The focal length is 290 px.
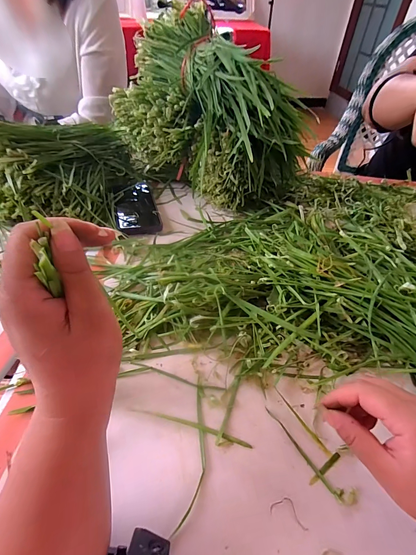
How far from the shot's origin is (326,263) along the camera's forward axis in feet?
1.330

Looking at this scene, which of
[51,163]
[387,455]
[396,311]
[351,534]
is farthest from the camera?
[51,163]

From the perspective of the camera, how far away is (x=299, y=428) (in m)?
0.308

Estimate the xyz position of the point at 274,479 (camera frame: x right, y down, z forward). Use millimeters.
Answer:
(64, 195, 277)

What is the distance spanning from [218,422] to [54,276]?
0.759 feet

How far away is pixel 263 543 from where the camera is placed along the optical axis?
0.247 metres

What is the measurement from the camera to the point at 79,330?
6.86 inches

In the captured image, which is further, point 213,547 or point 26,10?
point 26,10

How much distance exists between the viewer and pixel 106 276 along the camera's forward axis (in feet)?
1.444

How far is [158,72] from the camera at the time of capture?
554 mm

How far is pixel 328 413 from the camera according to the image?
0.822 ft

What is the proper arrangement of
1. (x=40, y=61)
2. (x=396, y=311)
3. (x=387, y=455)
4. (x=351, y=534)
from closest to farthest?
(x=387, y=455), (x=351, y=534), (x=396, y=311), (x=40, y=61)

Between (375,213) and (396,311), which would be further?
(375,213)

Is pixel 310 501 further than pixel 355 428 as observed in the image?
Yes

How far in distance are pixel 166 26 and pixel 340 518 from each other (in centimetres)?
73.8

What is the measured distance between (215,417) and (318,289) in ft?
0.697

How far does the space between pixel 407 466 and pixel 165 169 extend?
0.607 meters

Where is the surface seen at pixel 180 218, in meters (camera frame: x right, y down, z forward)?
(-0.052, -0.111, 0.556)

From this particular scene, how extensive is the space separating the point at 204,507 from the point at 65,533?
13.4cm

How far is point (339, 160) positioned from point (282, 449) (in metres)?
1.399

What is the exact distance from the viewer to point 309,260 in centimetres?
41.5

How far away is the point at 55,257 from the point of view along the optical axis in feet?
0.590

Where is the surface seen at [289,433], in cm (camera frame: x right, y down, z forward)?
(8.6, 16.5, 30.5)
